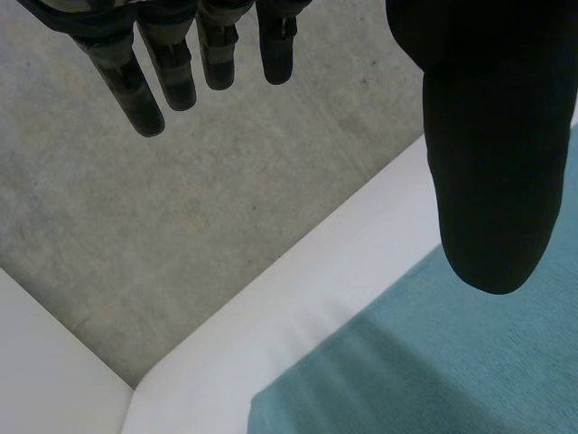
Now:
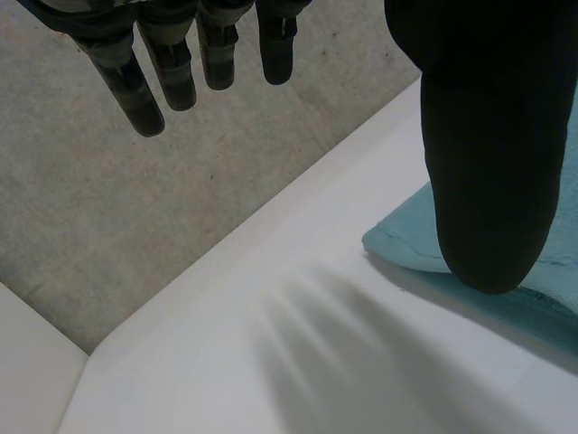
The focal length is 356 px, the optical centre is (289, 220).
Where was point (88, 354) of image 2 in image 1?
[132, 388]
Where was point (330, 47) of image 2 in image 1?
[370, 75]
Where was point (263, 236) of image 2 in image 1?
[310, 269]
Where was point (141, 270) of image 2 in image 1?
[184, 302]
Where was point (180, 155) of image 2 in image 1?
[223, 187]
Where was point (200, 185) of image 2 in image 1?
[242, 216]
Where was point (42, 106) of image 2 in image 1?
[95, 144]
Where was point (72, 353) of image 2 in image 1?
[118, 388]
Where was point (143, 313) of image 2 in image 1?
[187, 346]
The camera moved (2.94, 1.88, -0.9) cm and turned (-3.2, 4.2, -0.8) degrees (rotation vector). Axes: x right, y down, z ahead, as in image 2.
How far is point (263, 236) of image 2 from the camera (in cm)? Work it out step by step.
Same point in image 1: (310, 269)
Lens distortion: small
Corrected for the turn = (310, 269) rotated by (3.2, -4.2, 0.8) degrees = (283, 249)
Parallax in x = 283 - 263 = 20 px
Pixels from centre = 283 - 289 = -6 px
Depth = (focal length * move right - pixels from centre * move ahead) / parallax = (356 * 2.94 - (-6) * (-0.9)) / 20 = (1046.64 - 5.4) / 20 = 1041.24 / 20 = 52.1 cm
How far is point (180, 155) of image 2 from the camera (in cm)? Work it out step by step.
Same point in image 1: (223, 187)
Lens distortion: small
Corrected for the turn = (223, 187) rotated by (3.2, -4.2, 0.8) degrees = (196, 165)
Parallax in x = 196 - 180 = 16 px
Pixels from centre = 196 - 289 = -93 px
Depth = (focal length * move right - pixels from centre * move ahead) / parallax = (356 * 2.94 - (-93) * (-0.9)) / 16 = (1046.64 - 83.7) / 16 = 962.94 / 16 = 60.2 cm
